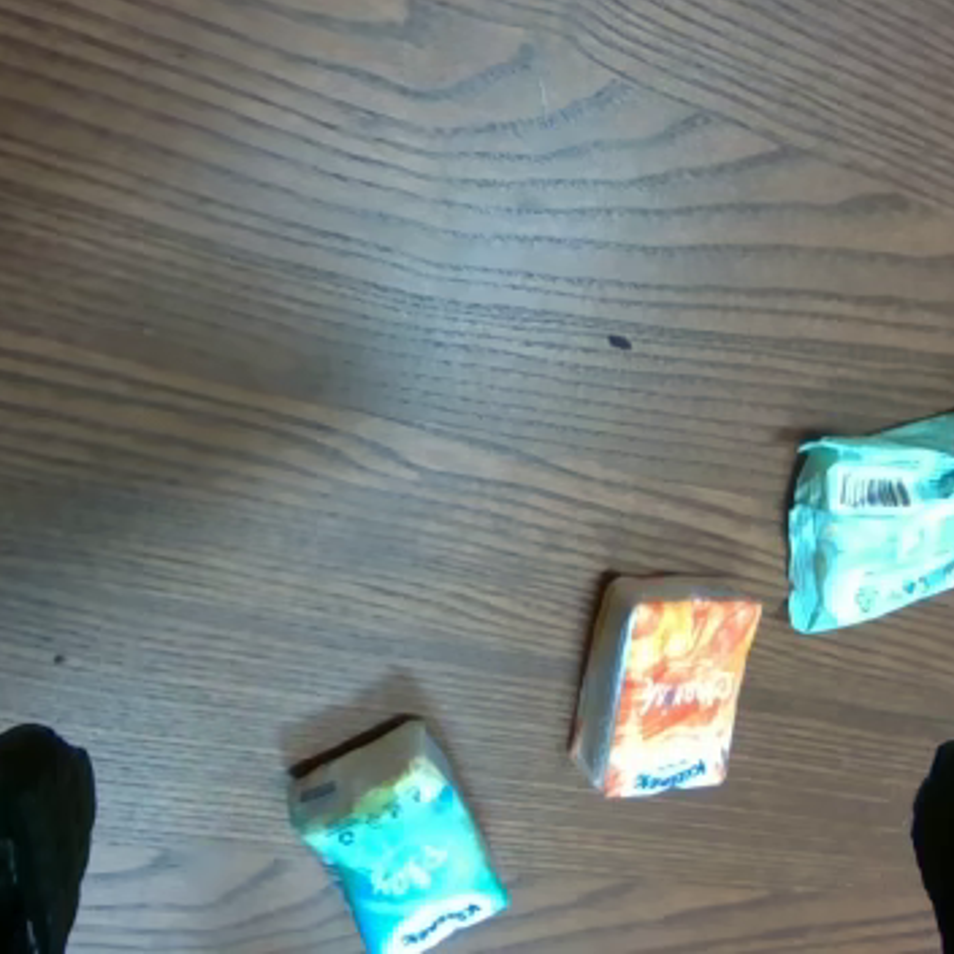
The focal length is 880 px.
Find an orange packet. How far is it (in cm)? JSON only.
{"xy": [673, 632], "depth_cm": 29.7}
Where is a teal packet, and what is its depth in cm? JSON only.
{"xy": [939, 502], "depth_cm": 30.9}
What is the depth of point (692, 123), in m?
0.281
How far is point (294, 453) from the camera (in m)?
0.274
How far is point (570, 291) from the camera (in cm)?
28.4
